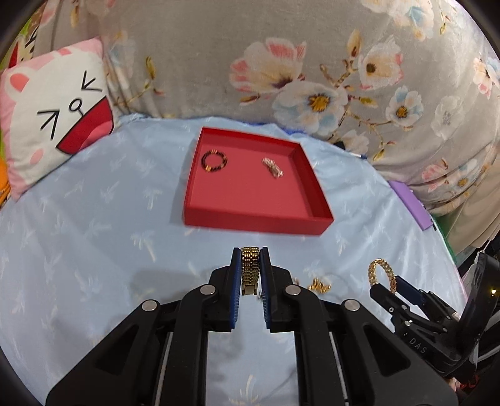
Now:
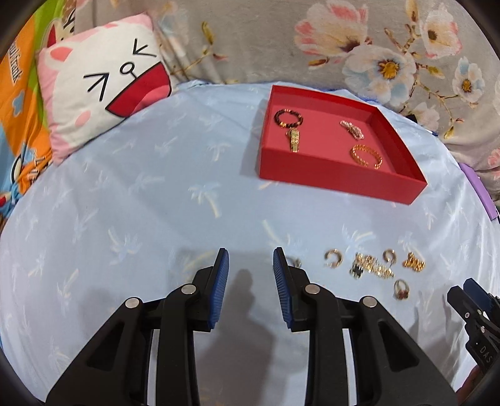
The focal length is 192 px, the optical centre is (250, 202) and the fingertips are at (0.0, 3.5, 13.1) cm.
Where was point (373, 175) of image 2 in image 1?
[277, 220]
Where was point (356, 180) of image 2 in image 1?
[265, 224]
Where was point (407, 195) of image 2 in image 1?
[316, 230]
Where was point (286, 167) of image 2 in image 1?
[204, 218]
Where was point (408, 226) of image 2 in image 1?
[316, 256]
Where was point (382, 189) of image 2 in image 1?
[290, 228]
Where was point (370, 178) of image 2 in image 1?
[276, 222]
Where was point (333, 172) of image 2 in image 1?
[243, 221]
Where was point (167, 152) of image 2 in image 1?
[111, 199]
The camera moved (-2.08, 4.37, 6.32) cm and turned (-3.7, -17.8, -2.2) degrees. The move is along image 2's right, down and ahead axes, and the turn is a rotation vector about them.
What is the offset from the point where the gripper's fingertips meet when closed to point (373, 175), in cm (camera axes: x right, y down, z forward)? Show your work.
In image 1: (277, 220)
Lens distortion: too large to triangulate
Depth by eye: about 19.5 cm
Right of the camera: about 14.7 cm
Down from the camera: about -3.3 cm
Offset = (right, down, depth) - fingertips = (14.7, -3.3, 19.5) - (0.0, 3.5, 13.1) = (14.7, -6.8, 6.4) cm
Would the fingertips close on that exact spot? no
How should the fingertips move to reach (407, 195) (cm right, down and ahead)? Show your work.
In image 1: (316, 230)
Lens distortion: too large to triangulate
Depth by eye: about 20.7 cm
Right of the camera: about 22.6 cm
Down from the camera: about -1.0 cm
Offset = (right, down, depth) - fingertips = (22.6, -1.0, 20.7) - (0.0, 3.5, 13.1) = (22.6, -4.5, 7.6) cm
Would the fingertips close on that exact spot? no
